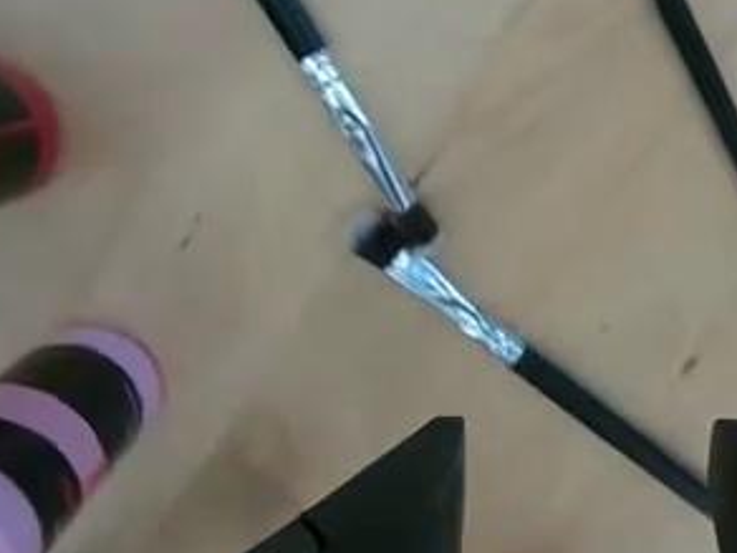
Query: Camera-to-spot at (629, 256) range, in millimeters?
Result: ~205 millimetres
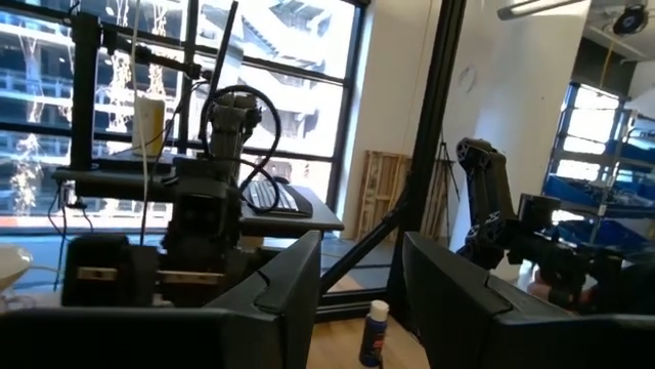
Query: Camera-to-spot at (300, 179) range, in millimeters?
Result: ~3622 millimetres
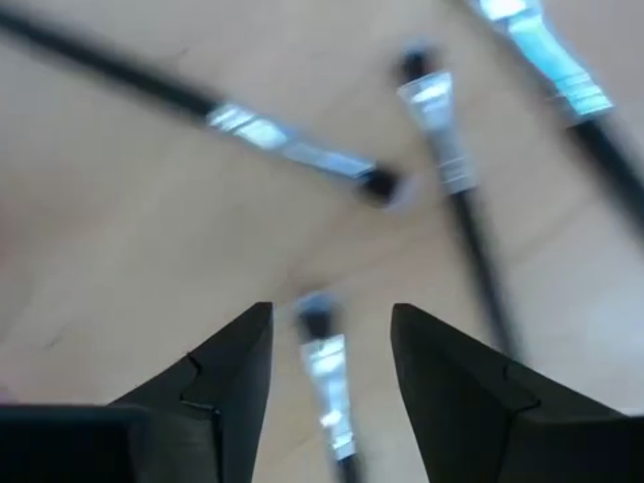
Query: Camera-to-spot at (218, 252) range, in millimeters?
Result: ~126 millimetres
